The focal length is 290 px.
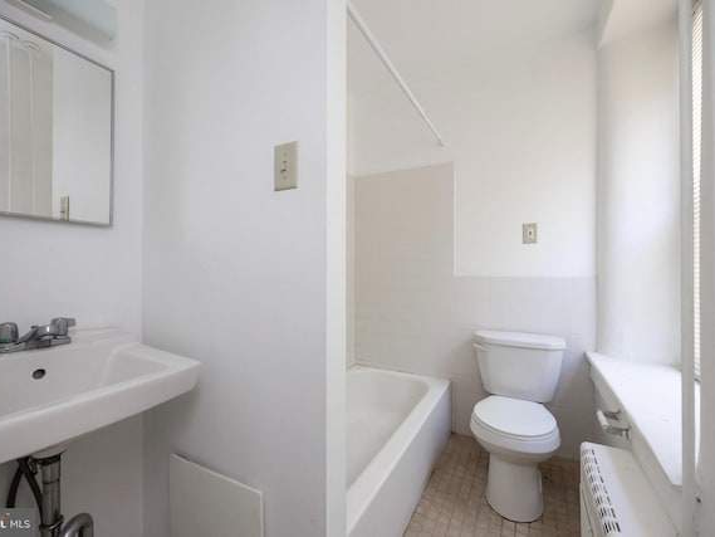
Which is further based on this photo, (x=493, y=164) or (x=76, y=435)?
(x=493, y=164)

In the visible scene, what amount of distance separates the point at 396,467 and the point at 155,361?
0.94m

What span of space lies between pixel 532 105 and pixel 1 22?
2.25 meters

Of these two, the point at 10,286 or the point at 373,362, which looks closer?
the point at 10,286

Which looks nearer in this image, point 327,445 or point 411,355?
point 327,445

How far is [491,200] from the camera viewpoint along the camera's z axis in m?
1.81

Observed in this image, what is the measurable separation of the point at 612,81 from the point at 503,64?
1.90ft

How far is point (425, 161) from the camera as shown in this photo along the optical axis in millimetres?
1977

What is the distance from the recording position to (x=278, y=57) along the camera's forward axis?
75cm

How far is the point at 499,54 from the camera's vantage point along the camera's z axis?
1.78 meters

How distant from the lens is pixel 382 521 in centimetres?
102

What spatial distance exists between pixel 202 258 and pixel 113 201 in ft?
1.52

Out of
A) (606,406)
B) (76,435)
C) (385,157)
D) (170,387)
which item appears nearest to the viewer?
(76,435)

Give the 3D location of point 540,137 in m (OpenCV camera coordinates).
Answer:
(1.06, -0.76, 1.71)

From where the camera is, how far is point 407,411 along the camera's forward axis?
1928 mm

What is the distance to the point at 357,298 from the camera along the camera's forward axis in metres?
2.22

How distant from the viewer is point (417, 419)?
1450 mm

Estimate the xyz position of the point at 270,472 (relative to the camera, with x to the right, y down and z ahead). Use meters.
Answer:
(-0.23, 0.54, 0.76)

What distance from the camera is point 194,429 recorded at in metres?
0.91

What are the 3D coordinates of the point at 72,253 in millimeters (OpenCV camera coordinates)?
(-953, -51, 938)

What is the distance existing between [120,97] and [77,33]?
19cm

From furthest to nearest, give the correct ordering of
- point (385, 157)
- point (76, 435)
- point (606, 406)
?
point (385, 157) → point (606, 406) → point (76, 435)

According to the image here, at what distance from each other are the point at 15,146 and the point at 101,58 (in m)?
0.44
